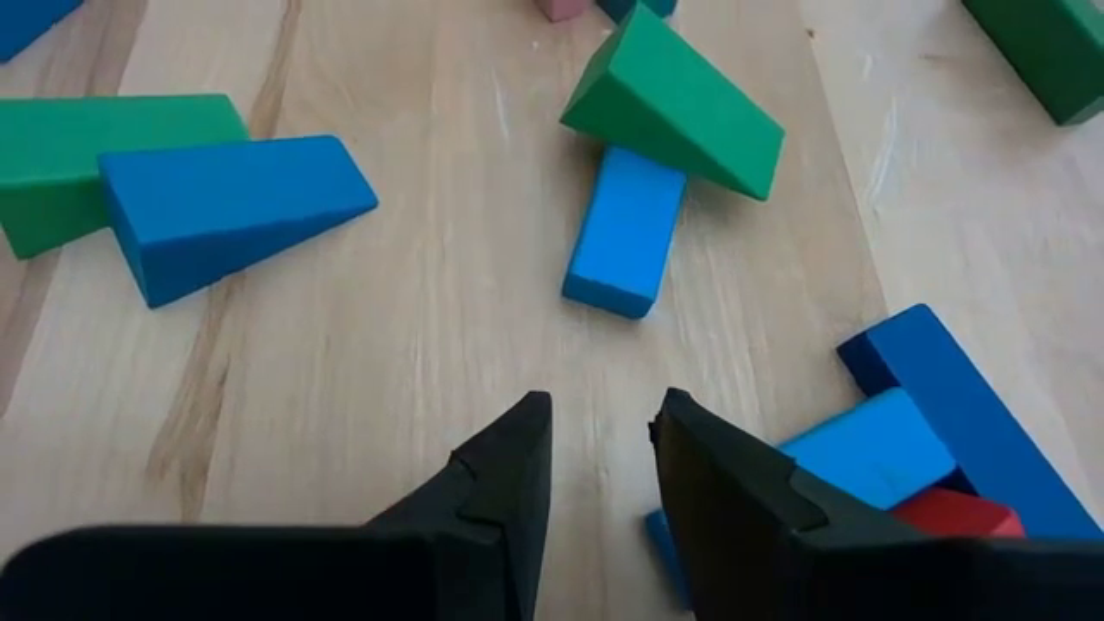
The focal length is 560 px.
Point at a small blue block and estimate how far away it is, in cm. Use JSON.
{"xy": [906, 354], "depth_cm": 14.9}
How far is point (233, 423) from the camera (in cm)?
13.5
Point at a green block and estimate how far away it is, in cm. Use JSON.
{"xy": [658, 102], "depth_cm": 14.9}
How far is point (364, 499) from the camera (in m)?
0.132
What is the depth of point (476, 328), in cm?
15.3
